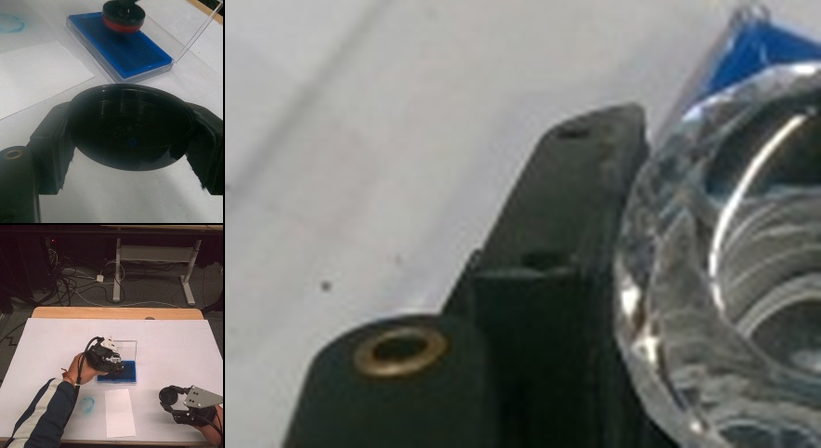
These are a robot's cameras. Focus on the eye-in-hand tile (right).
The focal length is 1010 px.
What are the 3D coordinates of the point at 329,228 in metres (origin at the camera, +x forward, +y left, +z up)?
(0.197, 0.034, -0.001)

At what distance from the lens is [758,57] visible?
172 millimetres

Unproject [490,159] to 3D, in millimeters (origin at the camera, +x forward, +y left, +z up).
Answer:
(195, 5, 12)

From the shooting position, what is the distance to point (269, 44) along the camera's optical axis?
8.57 inches

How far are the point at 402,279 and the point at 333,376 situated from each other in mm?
112

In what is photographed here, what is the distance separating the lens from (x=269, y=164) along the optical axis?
20.6 cm

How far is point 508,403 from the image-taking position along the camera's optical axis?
81mm

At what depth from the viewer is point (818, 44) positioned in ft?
0.566

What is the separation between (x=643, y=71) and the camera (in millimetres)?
197

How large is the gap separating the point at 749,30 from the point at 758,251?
4.23 inches

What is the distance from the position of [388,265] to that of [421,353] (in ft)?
0.368

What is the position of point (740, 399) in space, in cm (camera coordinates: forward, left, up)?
(7.4, -1.6, -1.3)

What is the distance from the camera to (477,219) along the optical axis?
0.191m

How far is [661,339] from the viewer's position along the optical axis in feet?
0.253

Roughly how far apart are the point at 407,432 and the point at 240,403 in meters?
0.124

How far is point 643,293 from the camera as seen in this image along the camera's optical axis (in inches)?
3.10

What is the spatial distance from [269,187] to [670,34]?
81 mm
